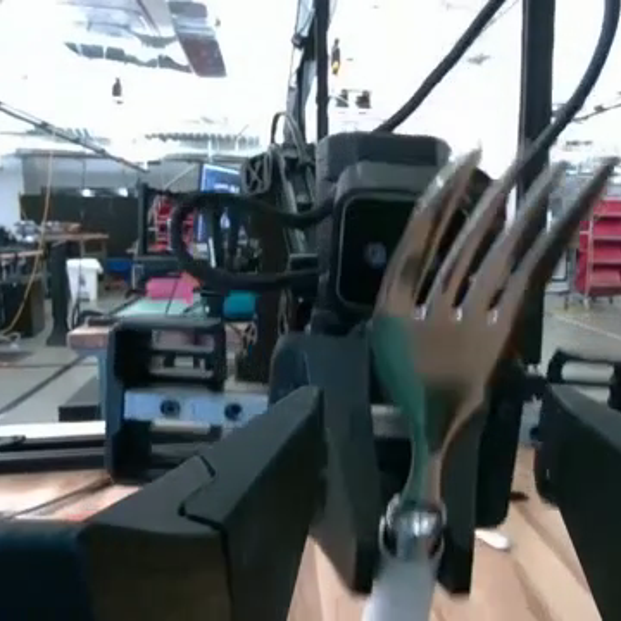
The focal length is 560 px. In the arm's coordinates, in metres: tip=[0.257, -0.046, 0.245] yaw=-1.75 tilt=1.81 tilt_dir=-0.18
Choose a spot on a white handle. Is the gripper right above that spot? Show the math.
White handle: at (407, 589)
Spot straight below the gripper: (440, 507)
Error right in the image ≈ -0.006 m
Error up in the image ≈ -0.004 m
Image right, in the arm's axes = (cos(yaw), sin(yaw)) = (cos(-1.75), sin(-1.75)) = (-0.178, -0.984)
Image up, in the arm's axes = (-sin(yaw), cos(yaw)) = (0.984, -0.178)
Move = error right × image right + error up × image up = -0.006 × (-0.178, -0.984) + (-0.004) × (0.984, -0.178) = (-0.003, 0.007) m
New position = tip + move = (0.257, -0.046) + (-0.003, 0.007) = (0.254, -0.039) m
Distance to move = √((-0.003)² + 0.007²) = 0.008 m
Lined up (within 0.02 m)? 0.008 < 0.02, so yes
